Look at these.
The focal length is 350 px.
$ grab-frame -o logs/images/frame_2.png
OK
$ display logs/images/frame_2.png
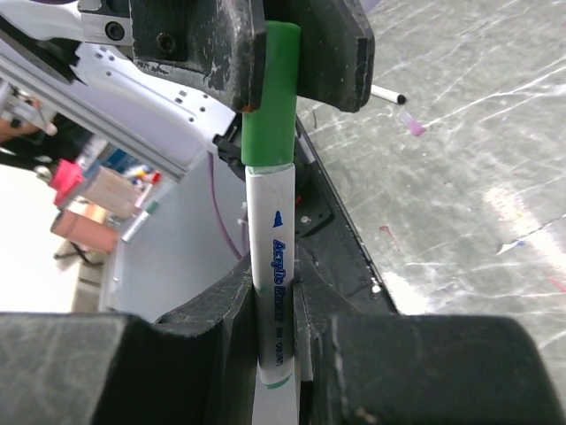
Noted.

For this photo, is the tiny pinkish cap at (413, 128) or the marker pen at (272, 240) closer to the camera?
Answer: That's the marker pen.
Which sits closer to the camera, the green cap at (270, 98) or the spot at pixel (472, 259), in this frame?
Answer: The closer one is the green cap at (270, 98).
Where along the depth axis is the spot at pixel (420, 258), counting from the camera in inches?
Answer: It's roughly 14.3 in from the lens.
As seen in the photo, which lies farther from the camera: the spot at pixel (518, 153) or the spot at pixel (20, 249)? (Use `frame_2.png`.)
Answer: The spot at pixel (20, 249) is deeper.
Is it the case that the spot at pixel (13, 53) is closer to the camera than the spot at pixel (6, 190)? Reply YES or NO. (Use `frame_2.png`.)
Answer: YES
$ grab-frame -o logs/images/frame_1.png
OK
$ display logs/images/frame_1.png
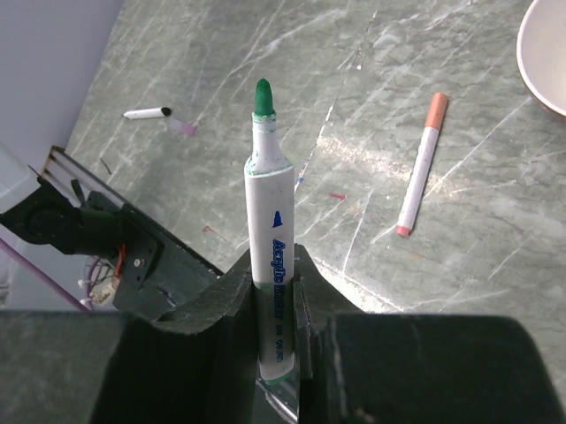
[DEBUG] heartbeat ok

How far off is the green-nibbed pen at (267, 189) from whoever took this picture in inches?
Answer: 3.6 in, roughly.
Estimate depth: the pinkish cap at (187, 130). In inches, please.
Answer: It's about 18.1 in away.
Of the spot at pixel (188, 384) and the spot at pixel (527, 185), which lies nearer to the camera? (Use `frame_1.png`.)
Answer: The spot at pixel (188, 384) sits closer.
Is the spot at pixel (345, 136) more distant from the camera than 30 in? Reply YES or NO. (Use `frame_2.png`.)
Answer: NO
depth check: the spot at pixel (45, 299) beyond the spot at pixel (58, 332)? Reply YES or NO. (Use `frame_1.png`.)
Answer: YES
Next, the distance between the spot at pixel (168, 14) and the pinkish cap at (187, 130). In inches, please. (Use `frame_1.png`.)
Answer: Roughly 8.6 in.
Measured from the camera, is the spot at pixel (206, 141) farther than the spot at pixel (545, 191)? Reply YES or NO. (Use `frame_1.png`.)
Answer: YES
